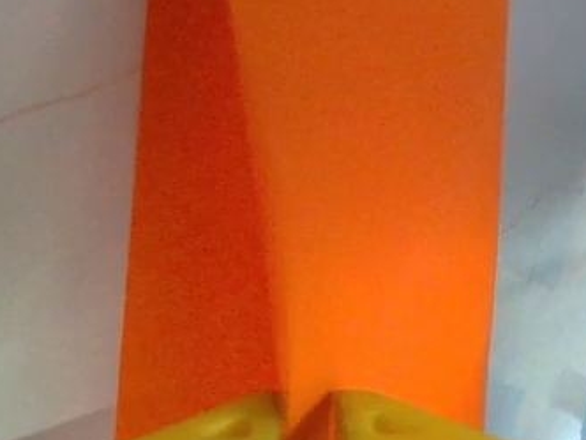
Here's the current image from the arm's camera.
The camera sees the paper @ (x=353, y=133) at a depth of 11.4 cm.
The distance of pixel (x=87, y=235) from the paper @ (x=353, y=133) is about 4.7 cm.
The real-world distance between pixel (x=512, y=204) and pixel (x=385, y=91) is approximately 10.2 cm.
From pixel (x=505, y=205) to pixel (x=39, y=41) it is 15.8 cm.
